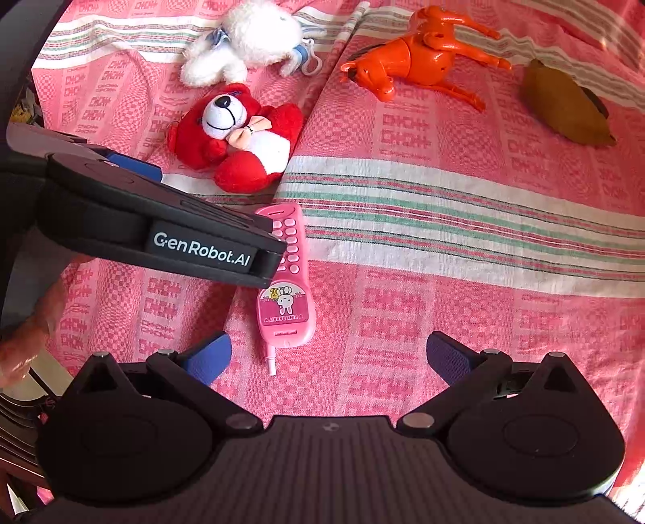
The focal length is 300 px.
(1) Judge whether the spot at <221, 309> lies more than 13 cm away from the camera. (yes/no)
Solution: yes
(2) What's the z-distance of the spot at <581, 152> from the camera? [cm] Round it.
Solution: about 20 cm
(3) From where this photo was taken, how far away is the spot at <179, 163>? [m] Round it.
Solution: about 0.24 m
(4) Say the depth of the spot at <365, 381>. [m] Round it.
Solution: about 0.17 m
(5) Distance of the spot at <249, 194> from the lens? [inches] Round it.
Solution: about 9 in
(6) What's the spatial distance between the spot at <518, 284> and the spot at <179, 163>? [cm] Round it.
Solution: about 29 cm
